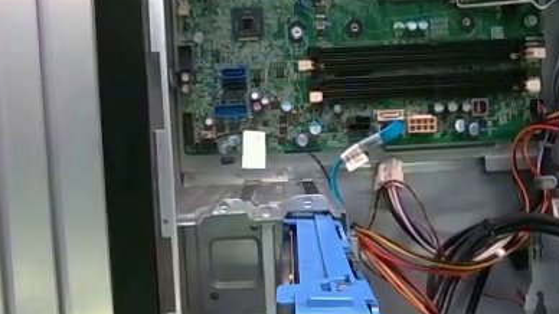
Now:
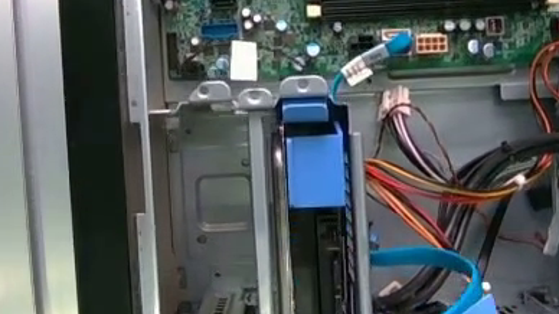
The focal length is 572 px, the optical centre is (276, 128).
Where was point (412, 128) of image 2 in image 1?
[404, 201]
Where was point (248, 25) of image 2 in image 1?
[257, 107]
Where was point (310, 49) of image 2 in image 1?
[312, 128]
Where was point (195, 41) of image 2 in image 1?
[209, 121]
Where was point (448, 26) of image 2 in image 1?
[438, 108]
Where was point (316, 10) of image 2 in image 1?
[318, 96]
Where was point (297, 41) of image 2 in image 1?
[301, 119]
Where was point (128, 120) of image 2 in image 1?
[160, 235]
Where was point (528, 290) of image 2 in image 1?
out of view
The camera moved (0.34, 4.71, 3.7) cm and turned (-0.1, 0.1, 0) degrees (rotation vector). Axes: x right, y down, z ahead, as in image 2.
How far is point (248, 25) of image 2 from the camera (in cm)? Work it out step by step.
Match in image 1: (257, 107)
Lens distortion: small
Corrected for the turn = (257, 107) rotated by (0.1, -0.1, 0) degrees = (256, 106)
Disparity in y = 106 - 25 = 81 px
Pixels from centre = 106 - 128 = -22 px
Depth = (focal length * move down - pixels from centre * move ahead) / disparity = (572 * 4.71 - (-22) * 3.7) / 81 = (2694.12 - (-81.4)) / 81 = 2775.52 / 81 = 34.3 cm
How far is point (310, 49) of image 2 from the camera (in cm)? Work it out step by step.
Match in image 1: (312, 128)
Lens distortion: small
Corrected for the turn = (312, 128) rotated by (0.1, -0.1, 0) degrees = (311, 127)
Disparity in y = 127 - 49 = 78 px
Pixels from centre = 127 - 128 = -1 px
Depth = (focal length * move down - pixels from centre * move ahead) / disparity = (572 * 4.71 - (-1) * 3.7) / 78 = (2694.12 - (-3.7)) / 78 = 2697.82 / 78 = 34.6 cm
